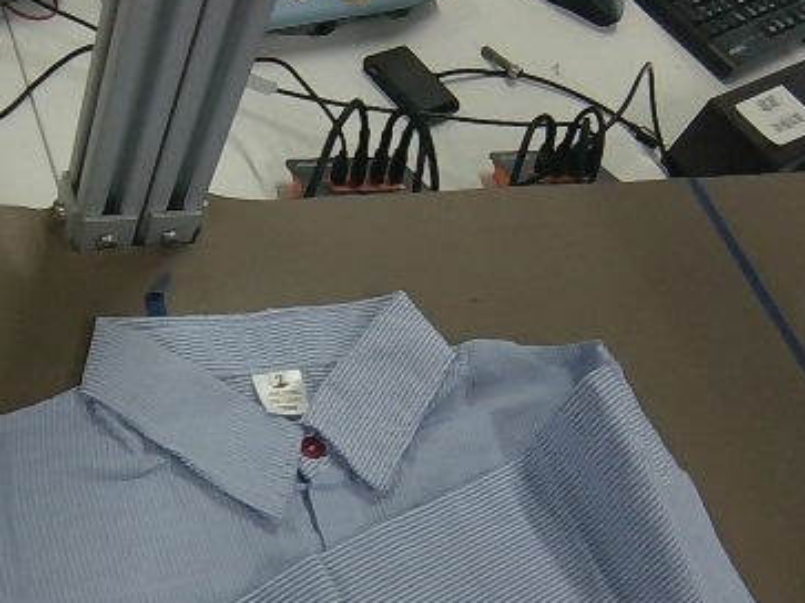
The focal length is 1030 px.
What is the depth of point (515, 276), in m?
0.59
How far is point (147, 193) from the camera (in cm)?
48.1
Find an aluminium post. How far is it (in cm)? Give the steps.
Pixel: (160, 78)
Opposite edges: (97, 41), (242, 90)
Apparent size = √((242 - 97)² + (90 - 41)²) = 153 px
True size ≈ 6.4 cm
Depth = focal length · true size / apparent size = 1030 · 6.4 / 153 = 43.1 cm
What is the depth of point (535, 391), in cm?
54.3
